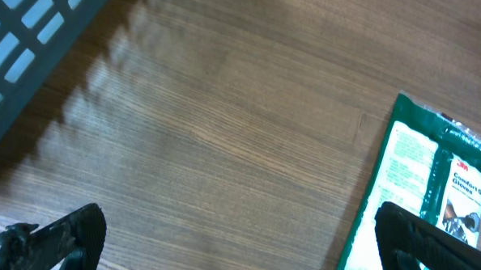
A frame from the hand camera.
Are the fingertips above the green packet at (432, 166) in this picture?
No.

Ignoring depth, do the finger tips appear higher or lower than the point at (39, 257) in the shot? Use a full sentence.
In the shot, the finger tips appear higher than the point at (39, 257).

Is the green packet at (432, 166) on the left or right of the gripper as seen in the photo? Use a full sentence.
Measured against the claw, the green packet at (432, 166) lies right.

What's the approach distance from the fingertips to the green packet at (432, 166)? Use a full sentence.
The approach depth from the fingertips to the green packet at (432, 166) is about 15.8 centimeters.

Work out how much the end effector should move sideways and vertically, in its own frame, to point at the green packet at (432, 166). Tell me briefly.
Move the gripper 20.2 centimeters right and 8.8 centimeters down.

